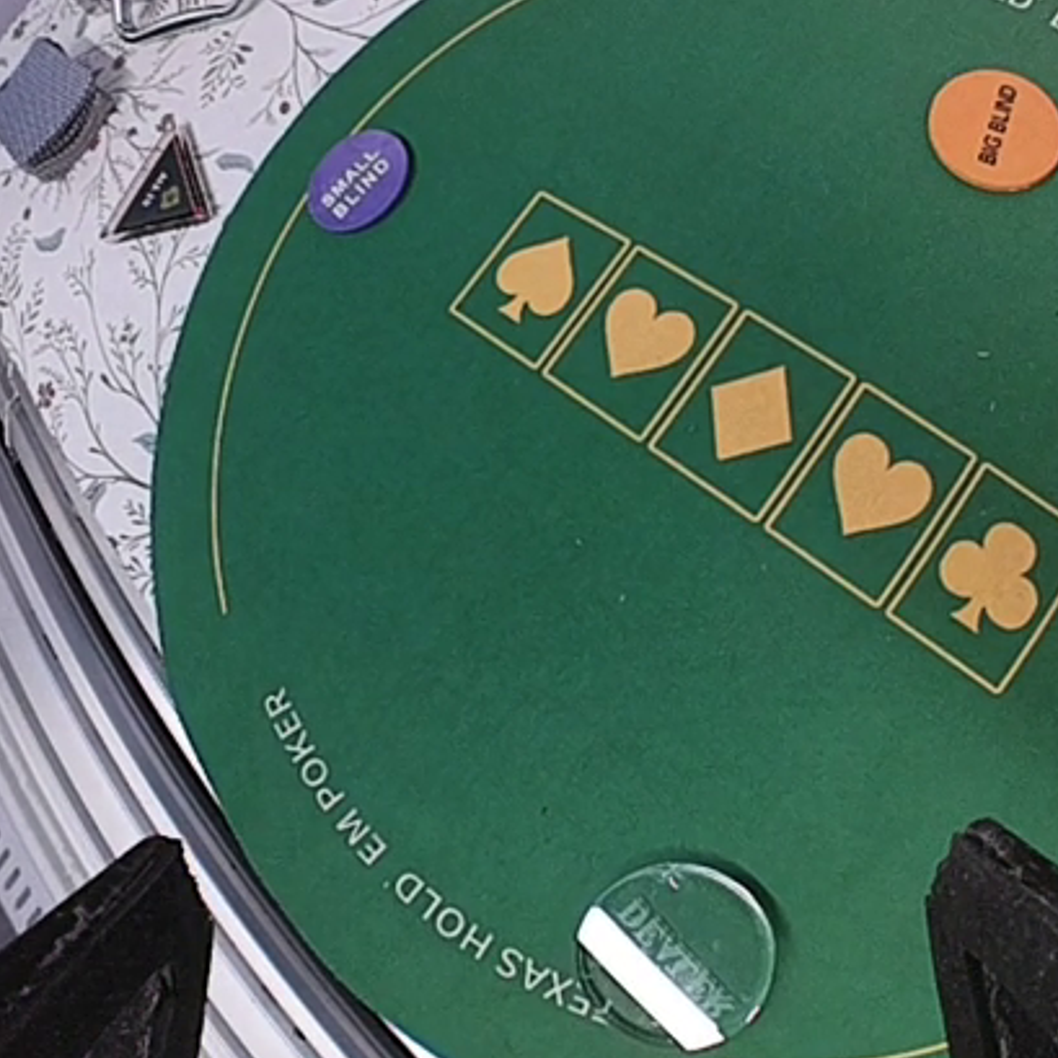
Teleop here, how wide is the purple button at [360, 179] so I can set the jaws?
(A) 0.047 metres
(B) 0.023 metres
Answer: A
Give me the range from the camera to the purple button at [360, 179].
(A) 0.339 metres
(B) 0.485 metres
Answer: A
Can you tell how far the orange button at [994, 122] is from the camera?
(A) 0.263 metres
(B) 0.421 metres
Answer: A
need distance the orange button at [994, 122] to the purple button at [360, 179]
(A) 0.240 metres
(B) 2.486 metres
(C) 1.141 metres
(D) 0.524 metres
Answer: A
